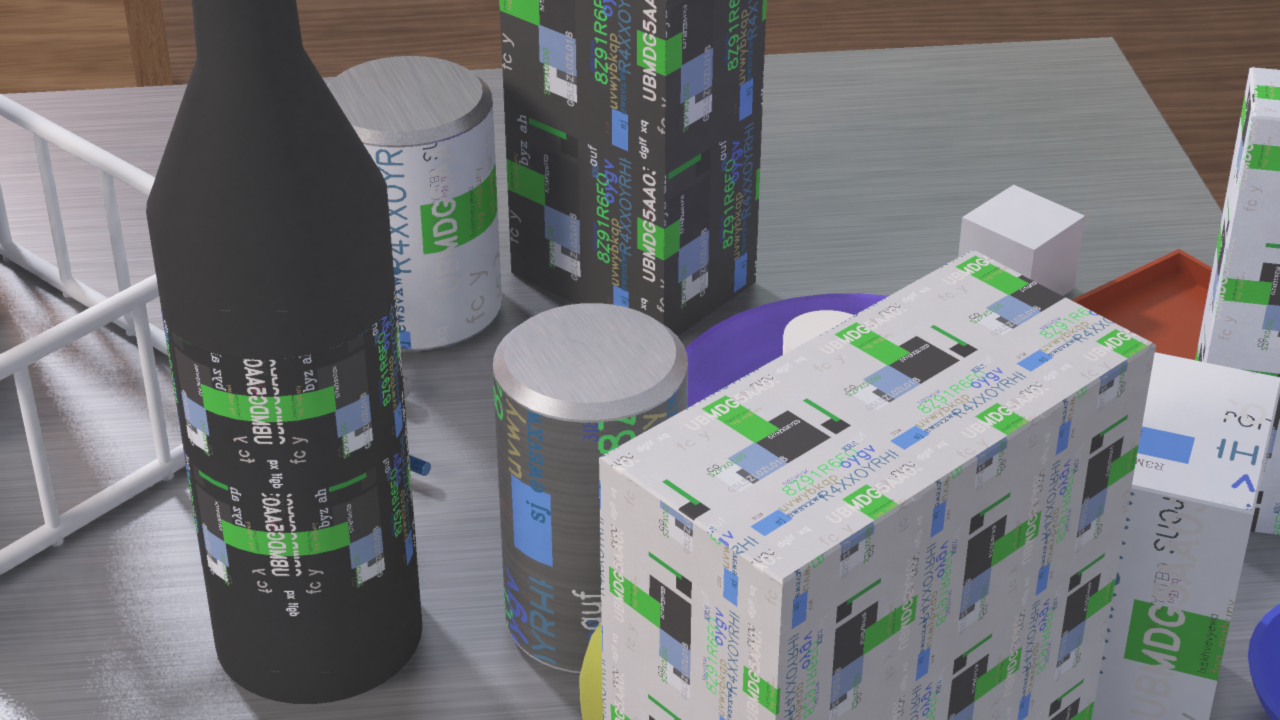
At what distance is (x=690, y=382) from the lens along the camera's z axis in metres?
0.88

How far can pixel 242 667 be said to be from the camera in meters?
0.75

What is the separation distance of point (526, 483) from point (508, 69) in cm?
25.7

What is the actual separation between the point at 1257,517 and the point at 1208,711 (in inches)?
6.17

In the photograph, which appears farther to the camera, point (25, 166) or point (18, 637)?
point (25, 166)

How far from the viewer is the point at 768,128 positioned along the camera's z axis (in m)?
1.09

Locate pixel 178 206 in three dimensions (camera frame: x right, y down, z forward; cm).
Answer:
(-14.1, -4.7, 65.0)

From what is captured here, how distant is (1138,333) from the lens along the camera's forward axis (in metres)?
0.94

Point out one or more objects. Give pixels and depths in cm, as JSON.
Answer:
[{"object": "cube", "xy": [1027, 237], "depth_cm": 93.2}]

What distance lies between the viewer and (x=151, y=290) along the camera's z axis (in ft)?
2.65

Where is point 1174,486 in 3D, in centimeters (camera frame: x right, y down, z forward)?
(16.3, 3.9, 65.0)

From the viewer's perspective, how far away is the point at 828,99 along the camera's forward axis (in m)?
1.11

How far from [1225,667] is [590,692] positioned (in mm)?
240

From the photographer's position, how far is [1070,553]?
1.969 ft

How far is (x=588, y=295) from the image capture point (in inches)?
37.36

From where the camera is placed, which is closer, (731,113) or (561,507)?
(561,507)

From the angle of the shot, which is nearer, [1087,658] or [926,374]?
[926,374]

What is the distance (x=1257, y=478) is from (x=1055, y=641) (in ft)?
0.29
